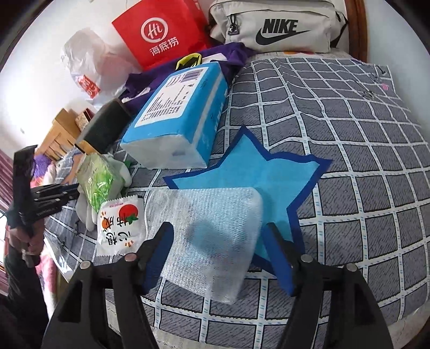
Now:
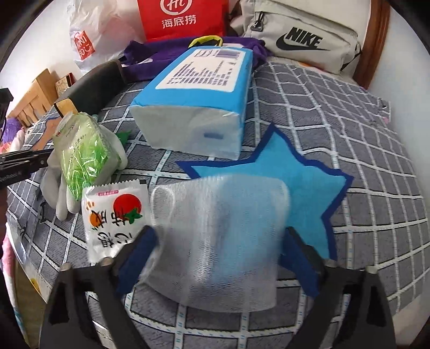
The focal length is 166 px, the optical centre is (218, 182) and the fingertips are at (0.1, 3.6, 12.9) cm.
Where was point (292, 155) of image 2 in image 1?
[258, 152]
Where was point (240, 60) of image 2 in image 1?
[198, 80]
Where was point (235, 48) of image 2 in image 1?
[202, 65]
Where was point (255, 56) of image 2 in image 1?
[225, 65]
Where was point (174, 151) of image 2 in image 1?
[163, 169]
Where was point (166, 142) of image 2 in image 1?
[154, 164]
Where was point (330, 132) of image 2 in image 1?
[300, 119]
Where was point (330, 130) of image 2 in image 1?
[302, 117]
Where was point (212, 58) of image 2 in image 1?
[178, 84]
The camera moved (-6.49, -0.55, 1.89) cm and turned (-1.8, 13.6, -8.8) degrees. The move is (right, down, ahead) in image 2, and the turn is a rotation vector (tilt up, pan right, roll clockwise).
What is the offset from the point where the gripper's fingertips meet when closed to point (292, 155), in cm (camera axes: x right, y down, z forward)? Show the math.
In image 1: (258, 152)
Lens distortion: too large to triangulate
Depth by eye: about 14.4 cm
Right of the camera: about 7.0 cm
Down from the camera: about -2.6 cm
Offset = (right, down, depth) - fingertips = (7.0, -2.6, 14.4) - (0.1, 3.6, 12.9) = (6.9, -6.2, 1.5) cm
Between the fingers? no
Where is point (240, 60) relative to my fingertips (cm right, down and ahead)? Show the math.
In image 1: (198, 80)
Lens distortion: too large to triangulate
Depth by eye: about 13.9 cm
Right of the camera: about 2.3 cm
Down from the camera: about -12.9 cm
Offset = (right, down, depth) - fingertips = (2.3, -12.9, 13.9) - (0.1, 3.6, 12.9) = (2.2, -16.5, 1.0) cm
Between the fingers? no
